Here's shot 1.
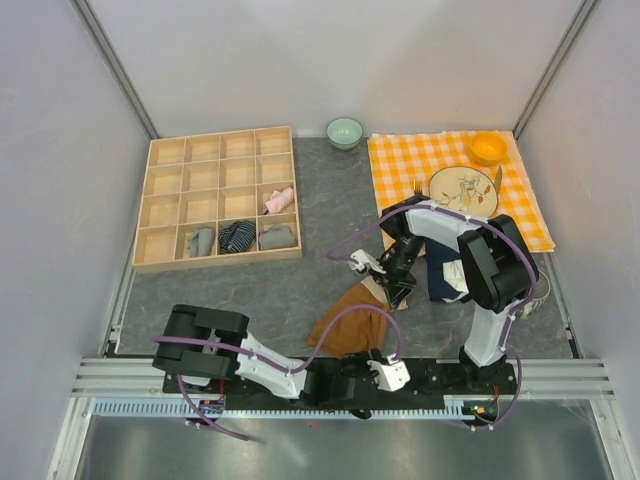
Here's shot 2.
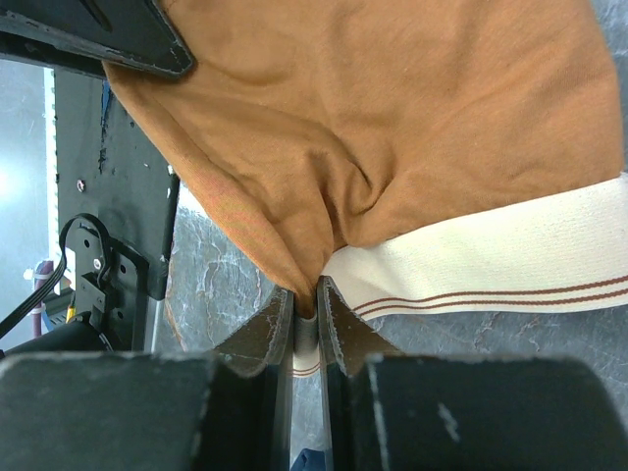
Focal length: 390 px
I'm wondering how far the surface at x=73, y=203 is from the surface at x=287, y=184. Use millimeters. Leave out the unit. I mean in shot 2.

213

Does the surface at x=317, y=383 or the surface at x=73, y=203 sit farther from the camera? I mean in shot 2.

surface at x=73, y=203

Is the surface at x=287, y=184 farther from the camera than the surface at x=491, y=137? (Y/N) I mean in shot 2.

Y

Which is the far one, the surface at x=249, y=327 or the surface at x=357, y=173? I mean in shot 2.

surface at x=357, y=173

